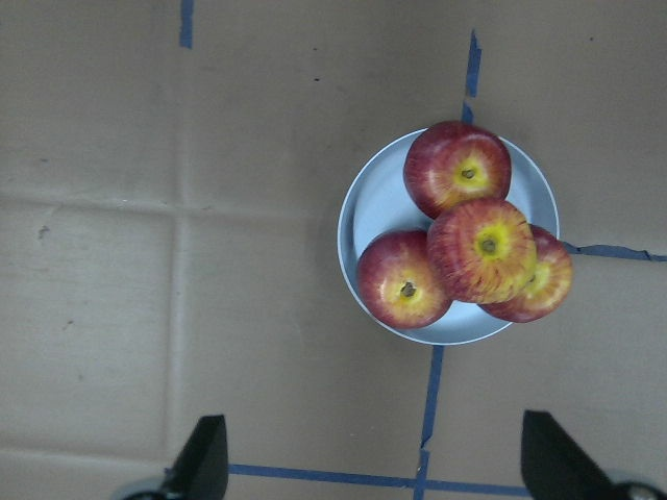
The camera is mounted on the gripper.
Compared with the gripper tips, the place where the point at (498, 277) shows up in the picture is higher.
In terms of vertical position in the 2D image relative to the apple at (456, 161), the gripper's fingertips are further down.
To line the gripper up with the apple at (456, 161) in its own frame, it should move 7.1 centimetres right and 10.1 centimetres up.
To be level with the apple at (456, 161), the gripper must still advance 19.1 centimetres.
